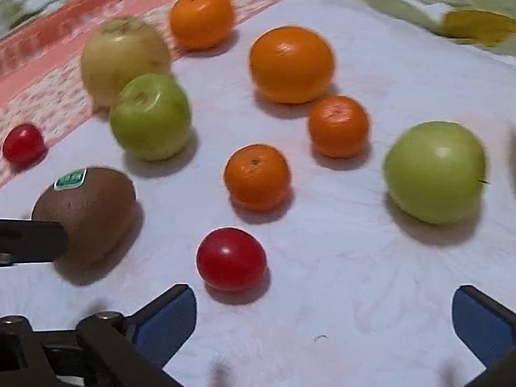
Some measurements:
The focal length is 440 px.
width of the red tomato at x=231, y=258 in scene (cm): 3.3
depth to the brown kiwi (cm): 20.4
